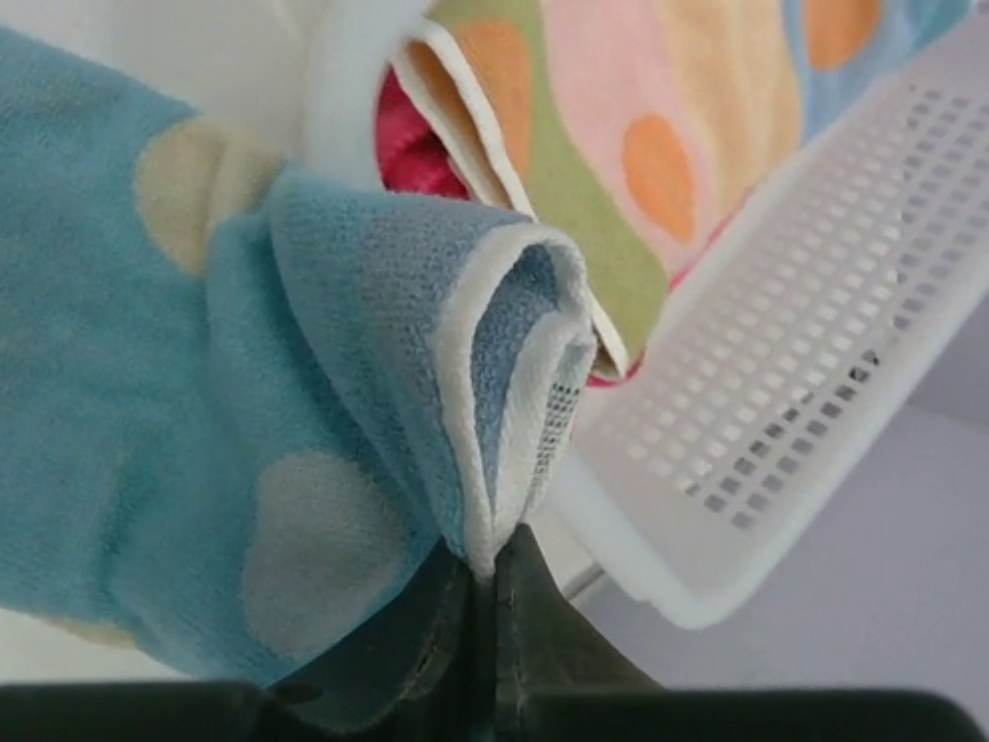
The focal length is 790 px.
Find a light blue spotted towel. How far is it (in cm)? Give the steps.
Location: (56, 357)
Endpoints: (70, 622), (243, 150)
Size in the image = √((243 - 70)² + (622 - 150)²) = 503 px
Real size ≈ 11.0 cm
Distance from the camera = focal length × real size / size in the image = 790 × 11.0 / 503 = 17.3 cm
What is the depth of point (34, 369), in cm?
16.9
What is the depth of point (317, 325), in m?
0.140
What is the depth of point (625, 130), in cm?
26.1
